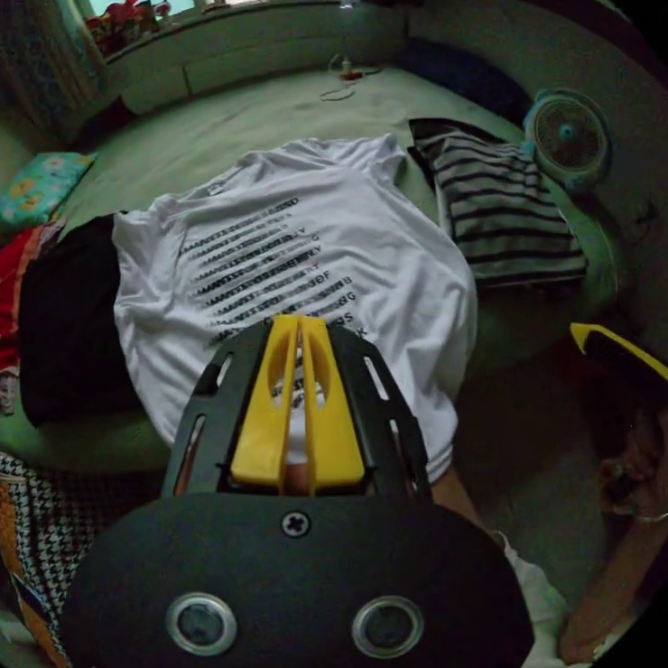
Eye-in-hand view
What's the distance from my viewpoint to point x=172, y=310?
Estimated at 44.1 centimeters.
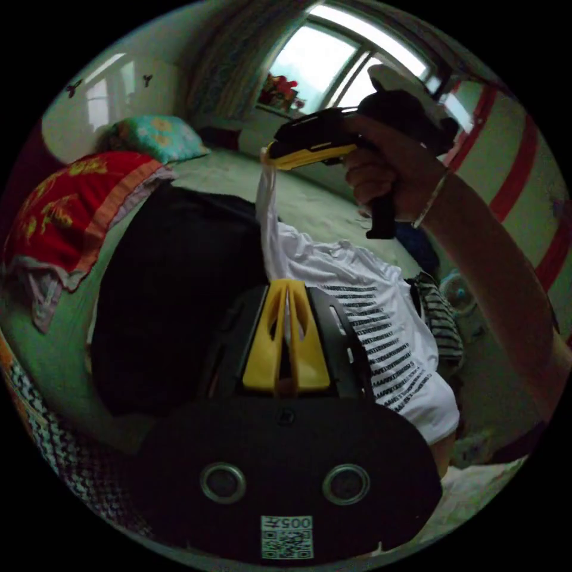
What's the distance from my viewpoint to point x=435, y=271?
Estimated at 132.4 centimeters.
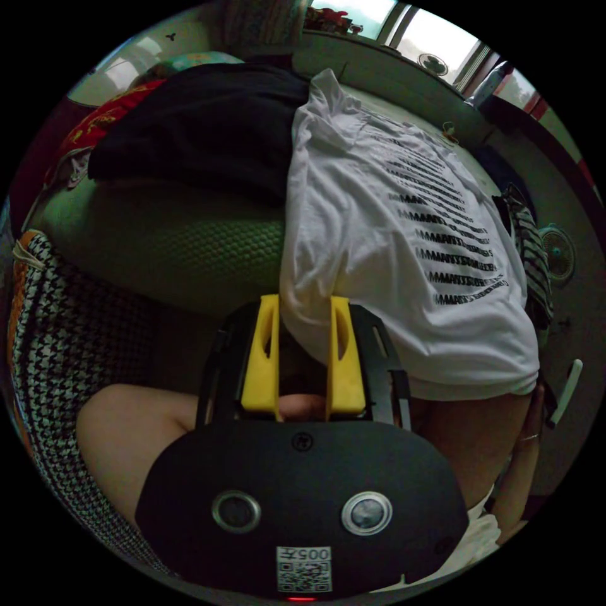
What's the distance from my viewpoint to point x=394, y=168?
Estimated at 26.1 centimeters.
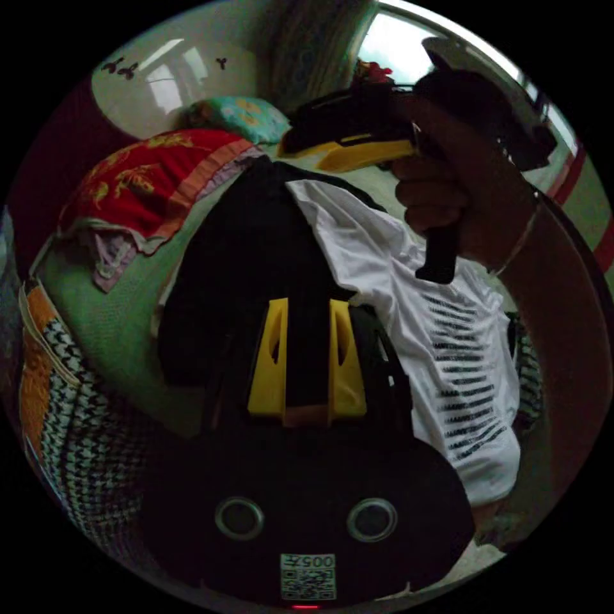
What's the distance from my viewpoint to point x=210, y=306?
Estimated at 18.3 centimeters.
